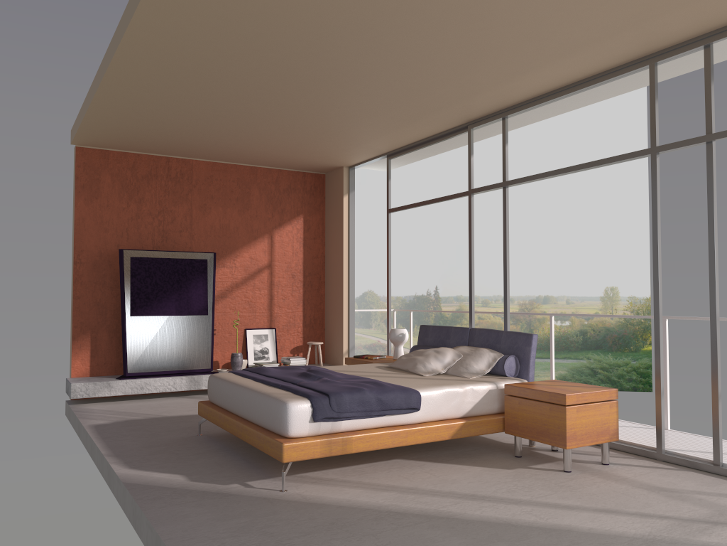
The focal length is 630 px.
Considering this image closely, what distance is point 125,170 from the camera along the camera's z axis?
26.8 feet

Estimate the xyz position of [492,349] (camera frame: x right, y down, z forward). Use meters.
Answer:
(1.19, 0.70, 5.81)

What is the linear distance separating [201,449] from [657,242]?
4.00 m

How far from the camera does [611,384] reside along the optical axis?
24.4m

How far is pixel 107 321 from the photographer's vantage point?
26.2ft

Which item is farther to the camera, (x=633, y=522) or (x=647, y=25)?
(x=647, y=25)

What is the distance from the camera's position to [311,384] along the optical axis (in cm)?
472

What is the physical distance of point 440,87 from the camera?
18.8ft

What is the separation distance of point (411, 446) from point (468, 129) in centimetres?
349

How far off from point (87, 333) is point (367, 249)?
1877 centimetres

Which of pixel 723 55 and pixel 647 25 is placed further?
pixel 723 55

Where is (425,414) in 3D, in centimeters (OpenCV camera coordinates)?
(47, 105, 471)

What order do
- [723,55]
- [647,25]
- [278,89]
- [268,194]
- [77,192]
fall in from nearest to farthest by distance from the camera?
[647,25] → [723,55] → [278,89] → [77,192] → [268,194]

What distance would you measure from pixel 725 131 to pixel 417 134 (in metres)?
3.57

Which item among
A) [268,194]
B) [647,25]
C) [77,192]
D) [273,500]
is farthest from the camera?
[268,194]

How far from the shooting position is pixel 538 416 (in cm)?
467

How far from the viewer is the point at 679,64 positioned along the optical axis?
5167 millimetres

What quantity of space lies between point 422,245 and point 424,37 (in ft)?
69.9

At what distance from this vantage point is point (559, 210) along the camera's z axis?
25.0 m

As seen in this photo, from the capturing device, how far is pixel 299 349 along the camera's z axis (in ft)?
30.5

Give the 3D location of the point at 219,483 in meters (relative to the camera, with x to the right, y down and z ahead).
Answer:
(-0.97, 1.41, 4.24)

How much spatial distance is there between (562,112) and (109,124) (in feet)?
16.0

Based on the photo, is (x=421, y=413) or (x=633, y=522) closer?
(x=633, y=522)
